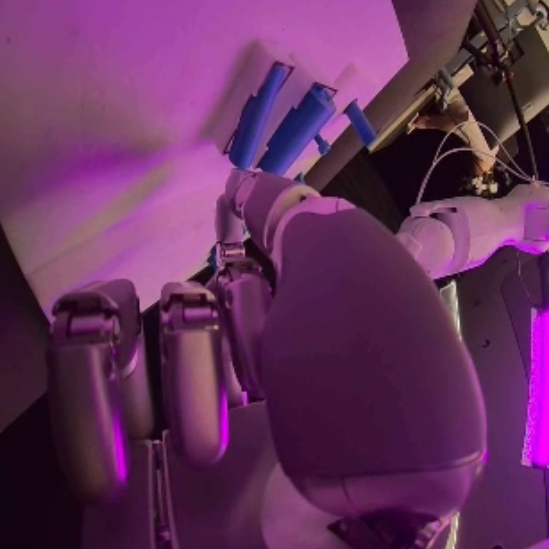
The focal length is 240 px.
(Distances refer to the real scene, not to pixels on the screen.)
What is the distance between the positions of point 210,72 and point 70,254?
0.11 m

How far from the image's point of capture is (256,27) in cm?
8.3

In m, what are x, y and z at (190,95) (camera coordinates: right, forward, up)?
(-0.039, 0.093, 0.064)

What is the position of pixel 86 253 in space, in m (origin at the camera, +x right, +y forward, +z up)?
(-0.112, 0.119, 0.009)

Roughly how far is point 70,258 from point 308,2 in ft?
0.54

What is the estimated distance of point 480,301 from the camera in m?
2.10

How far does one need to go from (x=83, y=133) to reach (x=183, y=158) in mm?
66

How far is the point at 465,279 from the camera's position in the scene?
241.4 cm

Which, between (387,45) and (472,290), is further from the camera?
(472,290)

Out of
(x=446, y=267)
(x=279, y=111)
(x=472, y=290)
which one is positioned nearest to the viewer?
(x=279, y=111)

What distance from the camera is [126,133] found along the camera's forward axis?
8.3cm

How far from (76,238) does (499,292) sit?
315.3cm

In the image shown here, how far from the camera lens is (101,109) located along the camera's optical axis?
0.07 meters

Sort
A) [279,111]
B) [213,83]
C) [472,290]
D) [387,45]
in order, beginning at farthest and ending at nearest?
[472,290] > [387,45] > [279,111] > [213,83]

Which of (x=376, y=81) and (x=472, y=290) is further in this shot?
(x=472, y=290)

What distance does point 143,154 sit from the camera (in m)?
0.10

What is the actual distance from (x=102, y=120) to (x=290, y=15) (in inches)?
3.54

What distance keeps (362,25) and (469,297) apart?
3.09 metres

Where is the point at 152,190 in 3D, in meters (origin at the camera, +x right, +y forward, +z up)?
(-0.073, 0.129, 0.039)

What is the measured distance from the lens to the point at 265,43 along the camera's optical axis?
0.09 meters

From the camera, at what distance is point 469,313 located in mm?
2131

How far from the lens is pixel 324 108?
12.4 cm

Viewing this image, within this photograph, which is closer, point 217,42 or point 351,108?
point 217,42
